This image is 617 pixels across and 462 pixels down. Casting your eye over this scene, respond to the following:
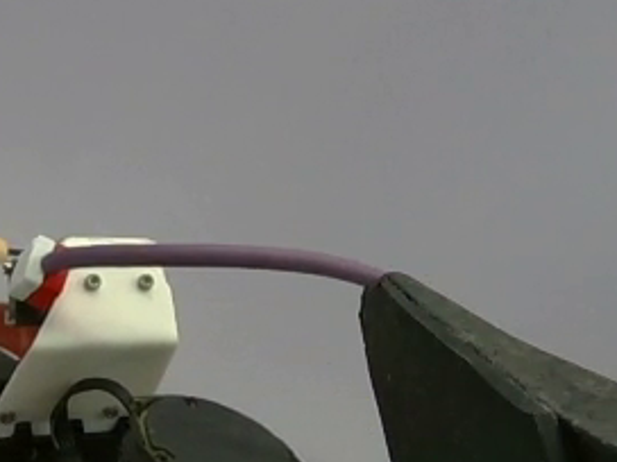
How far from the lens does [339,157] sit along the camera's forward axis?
826 mm

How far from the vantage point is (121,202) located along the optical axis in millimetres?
798

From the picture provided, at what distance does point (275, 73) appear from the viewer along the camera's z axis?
30.46 inches

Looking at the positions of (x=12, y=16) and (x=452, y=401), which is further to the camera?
(x=12, y=16)

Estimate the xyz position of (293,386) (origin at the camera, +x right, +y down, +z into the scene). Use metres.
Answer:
(-0.018, 0.161, 0.939)

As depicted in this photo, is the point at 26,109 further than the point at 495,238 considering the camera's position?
No

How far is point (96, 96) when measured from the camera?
74.6cm

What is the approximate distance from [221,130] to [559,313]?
41.3cm

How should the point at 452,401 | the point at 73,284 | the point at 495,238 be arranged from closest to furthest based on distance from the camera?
the point at 452,401
the point at 73,284
the point at 495,238

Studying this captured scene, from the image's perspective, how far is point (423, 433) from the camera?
0.128 metres

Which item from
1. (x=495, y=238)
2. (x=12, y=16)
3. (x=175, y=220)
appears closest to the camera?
(x=12, y=16)

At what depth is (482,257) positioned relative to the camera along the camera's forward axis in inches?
35.94

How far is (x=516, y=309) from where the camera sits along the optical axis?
3.126 feet

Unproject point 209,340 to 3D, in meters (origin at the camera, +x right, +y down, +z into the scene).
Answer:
(-0.100, 0.110, 0.891)

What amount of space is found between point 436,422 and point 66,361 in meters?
0.204

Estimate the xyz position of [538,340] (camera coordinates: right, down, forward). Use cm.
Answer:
(23.3, 11.3, 97.8)

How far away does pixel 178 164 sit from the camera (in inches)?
31.26

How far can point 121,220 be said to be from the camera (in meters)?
0.805

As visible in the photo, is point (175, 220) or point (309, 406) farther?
point (309, 406)

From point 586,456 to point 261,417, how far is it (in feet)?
2.909

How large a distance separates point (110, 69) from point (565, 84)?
409mm

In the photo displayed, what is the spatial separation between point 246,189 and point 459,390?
2.343 feet

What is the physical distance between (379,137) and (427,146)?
4.7 centimetres
